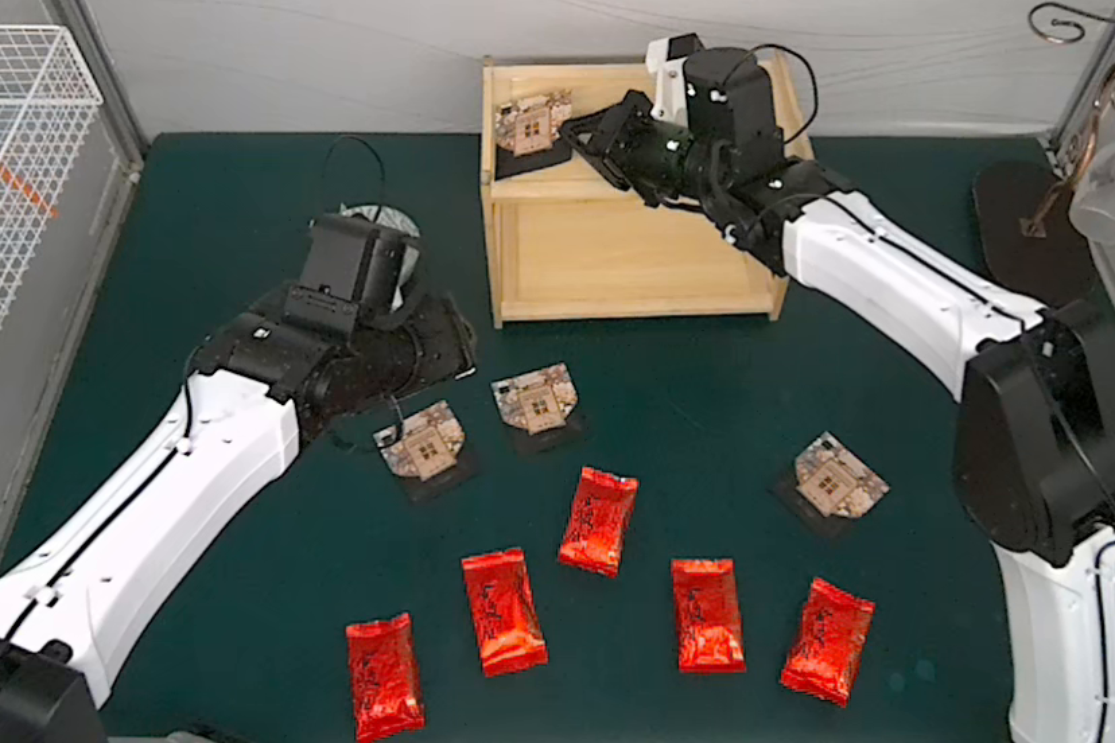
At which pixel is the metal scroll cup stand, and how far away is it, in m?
(1057, 23), 0.877 m
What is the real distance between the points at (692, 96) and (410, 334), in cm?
27.8
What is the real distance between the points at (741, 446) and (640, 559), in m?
0.156
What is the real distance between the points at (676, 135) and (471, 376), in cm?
25.6
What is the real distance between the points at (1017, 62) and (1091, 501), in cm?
77.0
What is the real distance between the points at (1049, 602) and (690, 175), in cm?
38.3
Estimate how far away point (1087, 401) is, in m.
0.561
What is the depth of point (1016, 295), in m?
0.593
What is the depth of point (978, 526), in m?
0.592
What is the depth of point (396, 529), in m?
0.932
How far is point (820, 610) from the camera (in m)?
0.843
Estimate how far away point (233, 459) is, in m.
0.520
